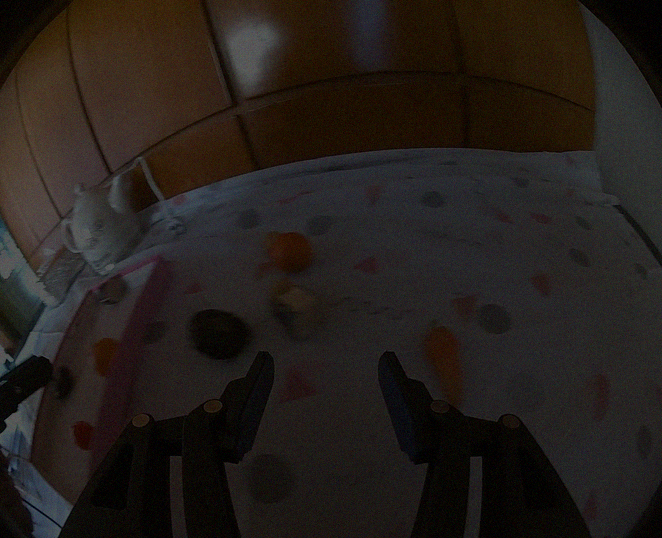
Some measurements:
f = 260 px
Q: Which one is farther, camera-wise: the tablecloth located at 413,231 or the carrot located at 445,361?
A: The tablecloth is deeper.
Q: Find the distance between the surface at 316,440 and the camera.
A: I'd say 5.1 in.
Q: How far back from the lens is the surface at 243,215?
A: Close to 12.4 in.
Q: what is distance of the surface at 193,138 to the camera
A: The depth is 14.8 in.
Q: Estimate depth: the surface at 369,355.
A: It's roughly 6.5 in from the lens.
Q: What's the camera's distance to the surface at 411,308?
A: That's 7.3 in.
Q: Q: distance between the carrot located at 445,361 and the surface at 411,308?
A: About 2.2 in apart.
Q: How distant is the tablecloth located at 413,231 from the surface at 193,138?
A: ~17.0 in
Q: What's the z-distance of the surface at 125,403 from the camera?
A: Depth: 6.0 in.
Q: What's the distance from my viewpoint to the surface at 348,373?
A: Approximately 6.3 in.
